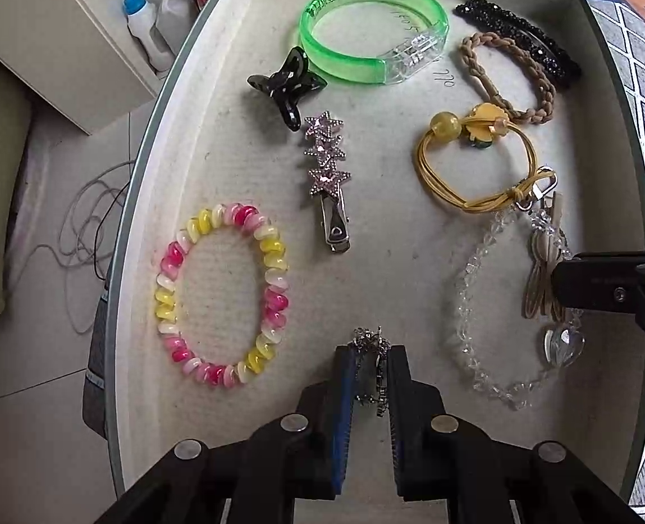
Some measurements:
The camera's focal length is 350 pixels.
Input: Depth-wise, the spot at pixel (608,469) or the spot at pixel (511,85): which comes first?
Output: The spot at pixel (608,469) is nearer the lens.
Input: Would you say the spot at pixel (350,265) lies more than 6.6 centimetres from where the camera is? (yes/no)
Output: yes
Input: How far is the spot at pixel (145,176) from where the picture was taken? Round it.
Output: It's 13 centimetres away.
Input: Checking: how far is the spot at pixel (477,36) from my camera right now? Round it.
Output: It's roughly 14 centimetres from the lens.
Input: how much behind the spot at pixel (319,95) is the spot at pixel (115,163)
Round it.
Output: by 69 centimetres
